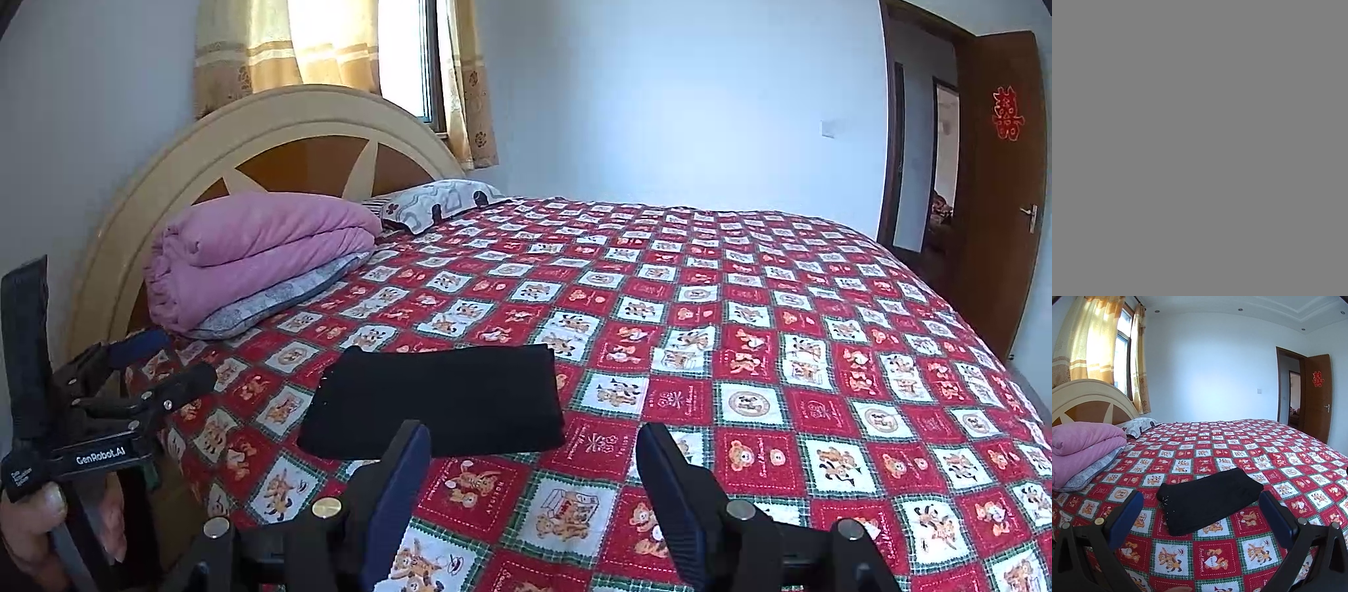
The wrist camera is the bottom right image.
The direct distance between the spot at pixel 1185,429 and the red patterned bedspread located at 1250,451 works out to 2.2 feet.
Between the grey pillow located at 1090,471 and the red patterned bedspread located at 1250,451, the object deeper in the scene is the red patterned bedspread.
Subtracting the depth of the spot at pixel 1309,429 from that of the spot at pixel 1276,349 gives -1.0 feet.
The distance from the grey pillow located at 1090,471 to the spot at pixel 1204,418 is 7.3 feet.
